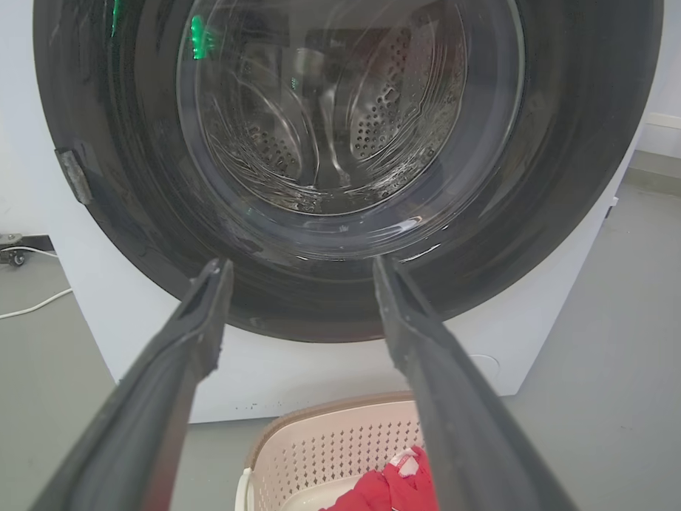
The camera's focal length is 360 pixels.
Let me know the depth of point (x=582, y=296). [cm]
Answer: About 90.2cm.
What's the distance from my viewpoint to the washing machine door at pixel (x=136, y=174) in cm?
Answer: Estimated at 30.7cm.
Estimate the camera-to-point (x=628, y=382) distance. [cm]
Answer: It's about 70.2cm away.
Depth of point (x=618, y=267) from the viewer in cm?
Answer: Maybe 100.5cm.
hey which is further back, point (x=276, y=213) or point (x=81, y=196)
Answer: The farther one is point (x=276, y=213).
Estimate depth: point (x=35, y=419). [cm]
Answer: Around 57.9cm.
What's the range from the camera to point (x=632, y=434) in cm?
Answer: Estimated at 61.6cm.
